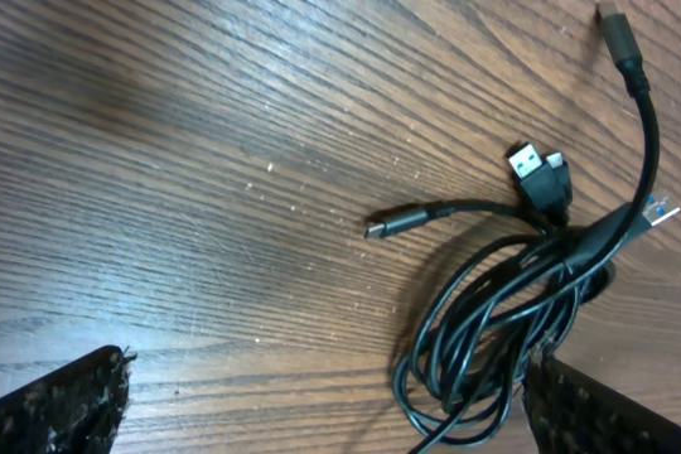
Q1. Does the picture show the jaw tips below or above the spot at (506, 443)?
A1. above

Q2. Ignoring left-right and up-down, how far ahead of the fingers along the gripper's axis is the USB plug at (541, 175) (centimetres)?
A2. around 11.9 centimetres

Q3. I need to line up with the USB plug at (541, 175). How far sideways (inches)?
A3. right: 4.0 inches

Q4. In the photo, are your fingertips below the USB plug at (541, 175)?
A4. yes

